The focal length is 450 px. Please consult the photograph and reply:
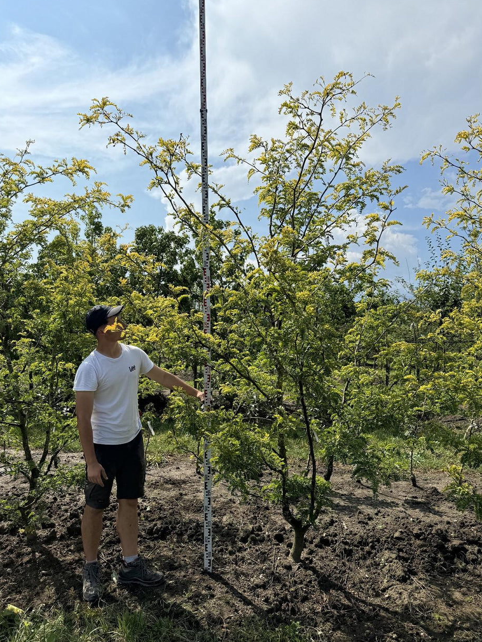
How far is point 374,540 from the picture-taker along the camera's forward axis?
3631mm

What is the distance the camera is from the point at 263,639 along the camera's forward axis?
2575mm

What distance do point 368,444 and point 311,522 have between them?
0.66 meters

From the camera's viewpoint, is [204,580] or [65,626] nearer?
[65,626]

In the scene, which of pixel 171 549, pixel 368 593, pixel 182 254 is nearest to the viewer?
pixel 368 593

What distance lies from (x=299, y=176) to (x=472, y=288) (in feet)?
8.93

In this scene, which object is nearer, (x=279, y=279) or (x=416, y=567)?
(x=279, y=279)

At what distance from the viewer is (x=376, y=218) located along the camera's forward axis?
3244 mm

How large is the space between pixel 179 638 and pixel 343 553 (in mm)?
1471

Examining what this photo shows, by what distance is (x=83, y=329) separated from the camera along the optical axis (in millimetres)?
3974

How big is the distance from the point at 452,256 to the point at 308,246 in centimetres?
308

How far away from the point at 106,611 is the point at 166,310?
6.50 ft

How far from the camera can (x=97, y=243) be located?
4.34 m

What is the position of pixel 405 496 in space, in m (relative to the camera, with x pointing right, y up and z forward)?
(1.77, -1.88, 4.78)

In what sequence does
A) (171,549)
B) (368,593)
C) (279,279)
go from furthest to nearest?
(171,549) > (368,593) > (279,279)

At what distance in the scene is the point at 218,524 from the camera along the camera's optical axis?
3.97 m

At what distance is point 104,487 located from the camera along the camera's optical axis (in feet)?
10.1

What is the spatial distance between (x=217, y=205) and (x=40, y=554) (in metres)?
3.09

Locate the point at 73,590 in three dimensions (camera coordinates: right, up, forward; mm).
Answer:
(-1170, -1882, 3083)

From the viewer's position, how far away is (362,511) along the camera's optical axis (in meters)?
4.25

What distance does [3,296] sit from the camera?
360 cm

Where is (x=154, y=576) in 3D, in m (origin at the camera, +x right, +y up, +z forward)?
(-0.61, -1.80, 3.11)
